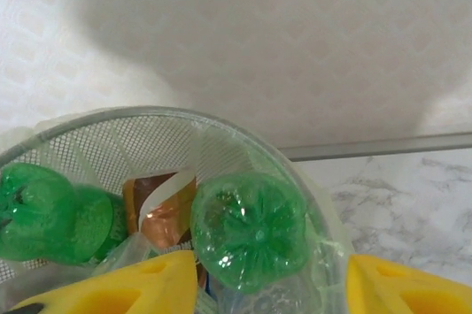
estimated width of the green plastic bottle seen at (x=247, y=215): 6.9 centimetres
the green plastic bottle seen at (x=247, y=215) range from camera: 19.4 centimetres
